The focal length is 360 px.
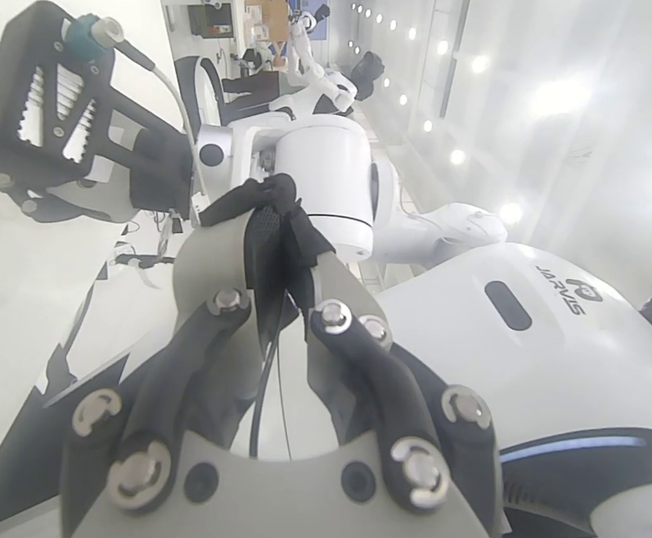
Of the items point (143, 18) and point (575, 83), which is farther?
point (575, 83)

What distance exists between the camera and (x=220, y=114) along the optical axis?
2.425 m

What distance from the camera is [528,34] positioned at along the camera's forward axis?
4.098 meters

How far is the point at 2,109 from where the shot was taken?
110 mm

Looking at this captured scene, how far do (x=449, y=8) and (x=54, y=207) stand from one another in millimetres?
6596

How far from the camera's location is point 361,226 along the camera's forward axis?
24.3cm

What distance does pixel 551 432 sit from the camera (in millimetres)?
380

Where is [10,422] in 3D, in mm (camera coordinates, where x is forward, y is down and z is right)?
(299, 127, -266)

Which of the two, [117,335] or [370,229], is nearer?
[370,229]

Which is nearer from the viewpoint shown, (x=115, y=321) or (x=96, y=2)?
(x=96, y=2)

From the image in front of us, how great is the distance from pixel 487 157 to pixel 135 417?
5.583 meters

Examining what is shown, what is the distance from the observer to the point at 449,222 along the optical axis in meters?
0.630

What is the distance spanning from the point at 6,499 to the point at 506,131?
5312 mm

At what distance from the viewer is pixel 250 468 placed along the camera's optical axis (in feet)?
0.211

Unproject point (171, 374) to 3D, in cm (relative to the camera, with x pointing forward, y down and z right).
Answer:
(7.6, 2.1, -3.2)

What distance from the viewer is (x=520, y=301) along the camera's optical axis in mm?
430

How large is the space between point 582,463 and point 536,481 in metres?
0.046
